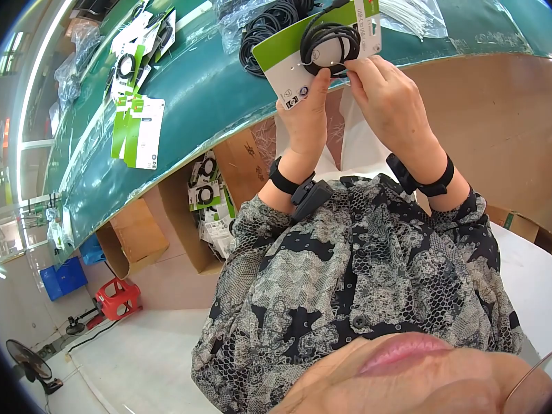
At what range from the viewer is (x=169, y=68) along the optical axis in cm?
43.1

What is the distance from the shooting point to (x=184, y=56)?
0.410 meters

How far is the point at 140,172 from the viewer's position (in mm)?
515

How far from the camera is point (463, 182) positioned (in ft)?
0.694

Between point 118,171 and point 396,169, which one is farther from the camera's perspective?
point 118,171

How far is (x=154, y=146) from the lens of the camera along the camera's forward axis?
0.480 metres

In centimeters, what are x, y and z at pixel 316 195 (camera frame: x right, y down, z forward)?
(5.8, -1.6, 29.9)

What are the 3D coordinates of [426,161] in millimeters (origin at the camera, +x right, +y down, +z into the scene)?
(169, -51, 191)

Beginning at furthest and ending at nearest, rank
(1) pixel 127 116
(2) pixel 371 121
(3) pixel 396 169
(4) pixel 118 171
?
(4) pixel 118 171 > (1) pixel 127 116 > (3) pixel 396 169 > (2) pixel 371 121

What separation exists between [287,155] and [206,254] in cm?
76.4

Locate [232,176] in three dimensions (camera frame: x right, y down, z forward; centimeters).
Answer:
(-16.3, -11.1, 76.6)

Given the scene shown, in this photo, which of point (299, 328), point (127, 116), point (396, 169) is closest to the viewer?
point (299, 328)

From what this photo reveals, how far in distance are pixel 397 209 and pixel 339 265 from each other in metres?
0.139

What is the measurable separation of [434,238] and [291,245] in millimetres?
191

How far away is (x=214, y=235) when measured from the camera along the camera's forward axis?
88.0 cm

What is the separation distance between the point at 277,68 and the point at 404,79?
13.2cm

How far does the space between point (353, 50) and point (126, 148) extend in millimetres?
589

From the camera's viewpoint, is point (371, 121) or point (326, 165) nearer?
point (371, 121)

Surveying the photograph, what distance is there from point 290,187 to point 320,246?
3.98 inches

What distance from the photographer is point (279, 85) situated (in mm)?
209

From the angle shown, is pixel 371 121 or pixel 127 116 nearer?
pixel 371 121

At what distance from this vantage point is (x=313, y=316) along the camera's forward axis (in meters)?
0.182

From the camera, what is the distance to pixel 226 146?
815mm
